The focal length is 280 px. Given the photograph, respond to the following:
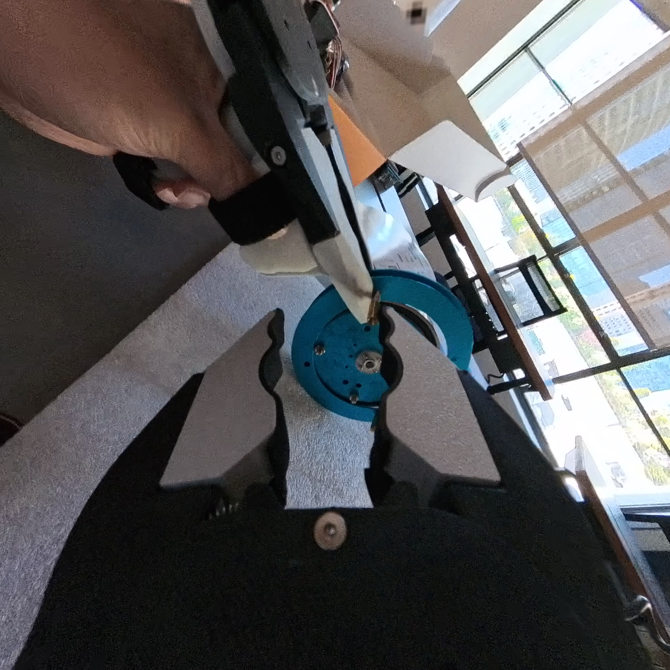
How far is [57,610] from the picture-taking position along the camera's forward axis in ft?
0.146

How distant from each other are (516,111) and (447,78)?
3866 millimetres

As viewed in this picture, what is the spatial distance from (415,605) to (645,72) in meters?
4.544

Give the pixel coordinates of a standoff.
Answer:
(373,308)

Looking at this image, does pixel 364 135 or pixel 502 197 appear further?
pixel 502 197

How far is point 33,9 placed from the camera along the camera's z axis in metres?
0.084

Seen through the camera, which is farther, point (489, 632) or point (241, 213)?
point (241, 213)

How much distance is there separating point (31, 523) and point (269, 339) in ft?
0.321

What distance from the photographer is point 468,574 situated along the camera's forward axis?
0.147ft

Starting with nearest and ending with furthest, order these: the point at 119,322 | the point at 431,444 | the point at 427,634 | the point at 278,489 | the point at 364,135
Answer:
the point at 427,634
the point at 431,444
the point at 119,322
the point at 278,489
the point at 364,135

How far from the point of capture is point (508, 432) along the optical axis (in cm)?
7.2

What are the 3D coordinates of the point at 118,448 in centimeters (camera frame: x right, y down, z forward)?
(-9.1, 4.7, 11.7)

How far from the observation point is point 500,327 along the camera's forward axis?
5.005 feet

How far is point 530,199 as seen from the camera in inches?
124.71

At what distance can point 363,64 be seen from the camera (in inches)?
20.56

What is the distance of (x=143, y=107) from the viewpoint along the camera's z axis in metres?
0.099

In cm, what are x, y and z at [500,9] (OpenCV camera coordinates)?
(187.1, -367.3, 317.6)

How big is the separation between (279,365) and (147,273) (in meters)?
0.109

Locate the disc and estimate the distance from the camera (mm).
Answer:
[344,362], 198 mm
